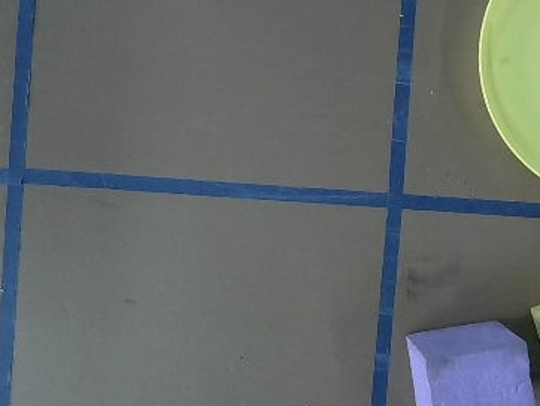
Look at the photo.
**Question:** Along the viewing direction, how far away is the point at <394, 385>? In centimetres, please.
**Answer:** 45.3

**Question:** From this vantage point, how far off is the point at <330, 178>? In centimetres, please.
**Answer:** 44.5

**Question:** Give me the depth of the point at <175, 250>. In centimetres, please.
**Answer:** 45.2

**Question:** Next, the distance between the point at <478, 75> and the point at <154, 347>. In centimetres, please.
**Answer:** 27.4

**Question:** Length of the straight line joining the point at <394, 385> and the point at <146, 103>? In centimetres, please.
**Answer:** 24.4

